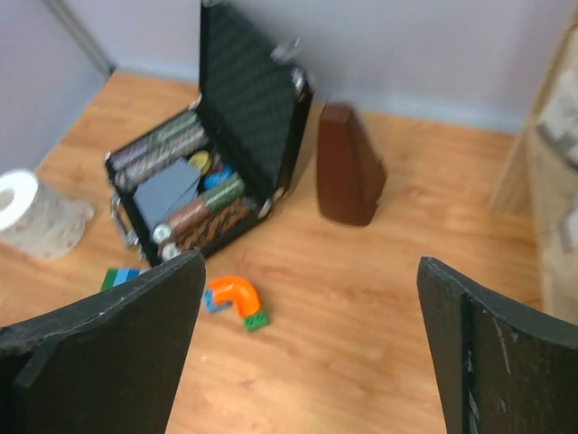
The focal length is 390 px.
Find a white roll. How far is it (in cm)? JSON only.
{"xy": [23, 214], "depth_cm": 58.0}
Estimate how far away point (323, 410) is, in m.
0.492
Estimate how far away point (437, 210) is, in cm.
60.3
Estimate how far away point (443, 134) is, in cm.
67.0
